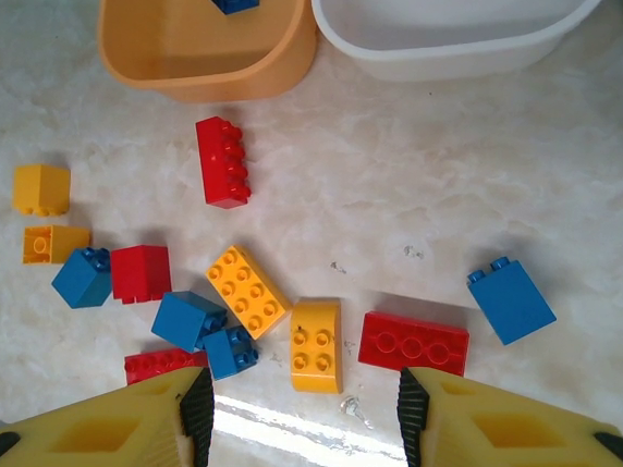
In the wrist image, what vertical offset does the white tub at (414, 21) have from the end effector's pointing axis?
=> 7.2 centimetres up
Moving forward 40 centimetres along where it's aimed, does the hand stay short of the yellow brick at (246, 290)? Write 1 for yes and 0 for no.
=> 0
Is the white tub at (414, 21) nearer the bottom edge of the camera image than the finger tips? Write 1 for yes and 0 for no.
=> 0
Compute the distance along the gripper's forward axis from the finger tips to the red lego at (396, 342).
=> About 14.1 centimetres
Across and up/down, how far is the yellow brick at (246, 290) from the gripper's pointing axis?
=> 4.1 centimetres left, then 10.2 centimetres down
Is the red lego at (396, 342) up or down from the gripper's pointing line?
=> Down
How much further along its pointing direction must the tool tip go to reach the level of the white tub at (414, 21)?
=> About 26.9 centimetres
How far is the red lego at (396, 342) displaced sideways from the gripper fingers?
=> 5.8 centimetres right
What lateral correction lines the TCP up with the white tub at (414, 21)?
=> 7.9 centimetres right
